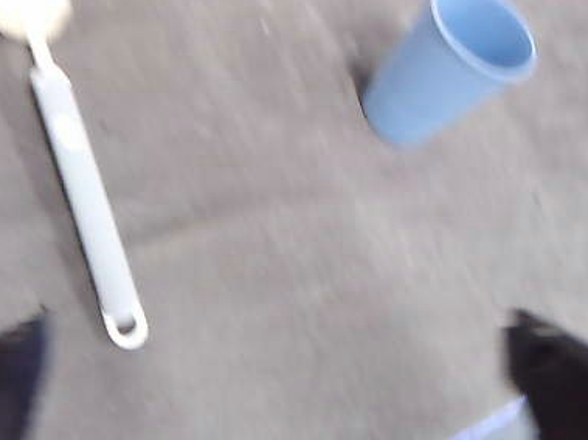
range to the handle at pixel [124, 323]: 0.363 m
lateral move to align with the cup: 0.102 m to the right
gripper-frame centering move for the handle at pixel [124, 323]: 0.080 m to the left / 0.118 m down
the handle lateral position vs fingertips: 0.080 m to the left
